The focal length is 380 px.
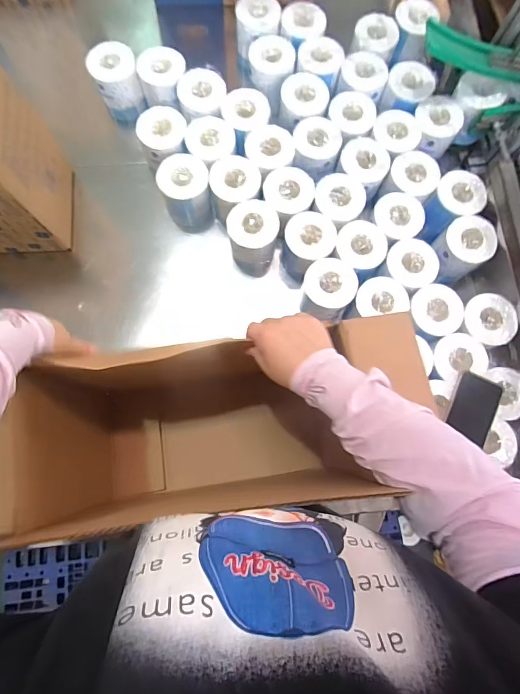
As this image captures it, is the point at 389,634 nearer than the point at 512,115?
Yes

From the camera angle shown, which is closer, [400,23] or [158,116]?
[158,116]

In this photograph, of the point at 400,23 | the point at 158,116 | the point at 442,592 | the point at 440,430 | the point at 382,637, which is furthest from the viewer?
the point at 400,23

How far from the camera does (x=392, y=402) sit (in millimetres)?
381

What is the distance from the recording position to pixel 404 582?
22.9cm

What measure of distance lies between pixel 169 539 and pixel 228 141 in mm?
756

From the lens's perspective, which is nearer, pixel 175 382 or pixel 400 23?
pixel 175 382

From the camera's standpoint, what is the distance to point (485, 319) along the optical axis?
0.71m

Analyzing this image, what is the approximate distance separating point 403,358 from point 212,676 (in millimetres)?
390

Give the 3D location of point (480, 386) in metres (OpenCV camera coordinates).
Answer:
(0.382, 0.069, 0.661)

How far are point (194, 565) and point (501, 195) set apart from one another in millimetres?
824

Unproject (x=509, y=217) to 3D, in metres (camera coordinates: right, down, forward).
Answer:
(0.467, -0.243, 0.716)

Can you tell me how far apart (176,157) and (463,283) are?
66.5 cm

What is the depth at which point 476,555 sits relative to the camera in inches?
11.69

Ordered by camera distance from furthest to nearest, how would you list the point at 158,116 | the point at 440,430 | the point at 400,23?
the point at 400,23 → the point at 158,116 → the point at 440,430

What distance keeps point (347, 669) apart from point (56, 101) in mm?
1454

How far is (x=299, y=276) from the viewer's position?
2.584 ft

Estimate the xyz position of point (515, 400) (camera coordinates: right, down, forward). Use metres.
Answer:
(0.457, 0.096, 0.684)

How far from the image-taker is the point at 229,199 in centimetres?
74.9

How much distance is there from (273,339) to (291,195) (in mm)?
437

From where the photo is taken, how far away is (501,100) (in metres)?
0.78

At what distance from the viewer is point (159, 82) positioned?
0.80 metres

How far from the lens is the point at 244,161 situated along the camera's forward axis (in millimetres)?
758
